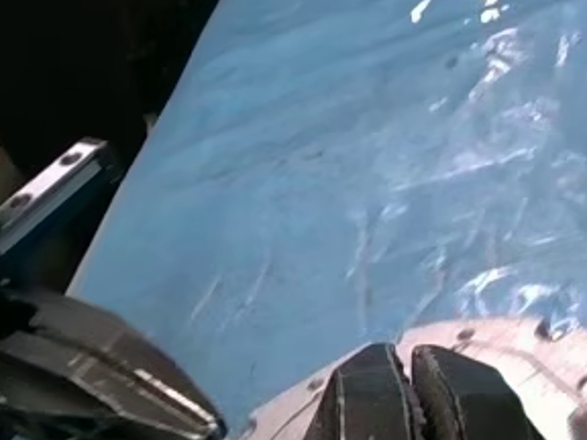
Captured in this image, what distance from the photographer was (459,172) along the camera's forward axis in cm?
27.9

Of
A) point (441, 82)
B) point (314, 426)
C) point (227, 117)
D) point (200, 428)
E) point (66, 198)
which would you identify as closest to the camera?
point (314, 426)

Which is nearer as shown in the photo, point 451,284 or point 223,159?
point 451,284

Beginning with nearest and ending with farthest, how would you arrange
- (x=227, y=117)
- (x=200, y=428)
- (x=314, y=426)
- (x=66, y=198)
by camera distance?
(x=314, y=426), (x=200, y=428), (x=66, y=198), (x=227, y=117)

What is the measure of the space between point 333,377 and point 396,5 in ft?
1.262

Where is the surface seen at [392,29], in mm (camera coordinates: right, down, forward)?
(51, -95, 416)

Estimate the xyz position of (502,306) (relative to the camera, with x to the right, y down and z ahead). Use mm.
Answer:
(57, 24, 215)

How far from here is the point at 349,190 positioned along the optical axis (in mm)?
299

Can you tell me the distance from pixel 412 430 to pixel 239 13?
50.5 cm

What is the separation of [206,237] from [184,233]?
0.047 ft

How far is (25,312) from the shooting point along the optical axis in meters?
0.192

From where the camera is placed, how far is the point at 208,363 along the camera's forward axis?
0.246m

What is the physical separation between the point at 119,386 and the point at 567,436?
0.302ft

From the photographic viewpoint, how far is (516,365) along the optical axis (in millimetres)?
127

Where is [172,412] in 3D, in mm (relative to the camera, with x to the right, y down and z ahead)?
(-24, 39, 157)

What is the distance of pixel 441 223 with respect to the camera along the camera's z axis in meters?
0.259

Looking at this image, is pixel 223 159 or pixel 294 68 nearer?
pixel 223 159

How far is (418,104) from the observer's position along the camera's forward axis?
0.334 m

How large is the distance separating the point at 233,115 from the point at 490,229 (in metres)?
0.195

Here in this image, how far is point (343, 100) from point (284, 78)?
64 millimetres

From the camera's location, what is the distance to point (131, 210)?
0.366 metres

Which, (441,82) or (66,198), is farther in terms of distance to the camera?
(441,82)

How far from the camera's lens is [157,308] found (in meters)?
0.287
